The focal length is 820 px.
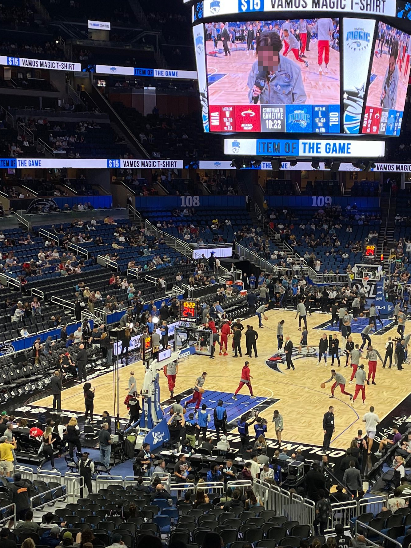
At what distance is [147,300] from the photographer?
38.9m

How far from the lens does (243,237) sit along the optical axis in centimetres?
5149

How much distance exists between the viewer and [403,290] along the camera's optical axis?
1645 inches

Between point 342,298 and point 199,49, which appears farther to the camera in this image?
point 342,298

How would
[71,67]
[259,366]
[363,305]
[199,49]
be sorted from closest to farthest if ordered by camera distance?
1. [199,49]
2. [259,366]
3. [363,305]
4. [71,67]

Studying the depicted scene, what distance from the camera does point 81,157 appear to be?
50703 mm

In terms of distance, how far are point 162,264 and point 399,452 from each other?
1018 inches

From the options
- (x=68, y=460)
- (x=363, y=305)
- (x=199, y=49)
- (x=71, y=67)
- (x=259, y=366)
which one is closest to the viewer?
(x=68, y=460)

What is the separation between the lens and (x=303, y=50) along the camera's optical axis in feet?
76.9

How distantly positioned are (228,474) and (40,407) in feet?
28.5

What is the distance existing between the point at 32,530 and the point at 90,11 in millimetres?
49778

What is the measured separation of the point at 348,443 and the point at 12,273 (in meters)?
19.7

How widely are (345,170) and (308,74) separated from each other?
35526mm

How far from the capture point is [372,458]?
763 inches

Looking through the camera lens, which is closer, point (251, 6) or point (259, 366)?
point (251, 6)

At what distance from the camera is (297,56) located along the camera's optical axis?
2353 centimetres

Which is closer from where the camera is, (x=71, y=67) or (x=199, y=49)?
(x=199, y=49)

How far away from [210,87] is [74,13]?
35.5 metres

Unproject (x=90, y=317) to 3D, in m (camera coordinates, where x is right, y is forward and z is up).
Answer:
(-4.68, 34.17, -1.80)

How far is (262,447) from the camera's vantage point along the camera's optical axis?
20174mm

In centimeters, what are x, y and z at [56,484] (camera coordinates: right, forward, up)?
(-334, 1857, -475)

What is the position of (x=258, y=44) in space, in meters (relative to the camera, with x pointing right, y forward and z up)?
(1.57, 23.80, 6.55)

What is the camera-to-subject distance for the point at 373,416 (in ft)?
65.8
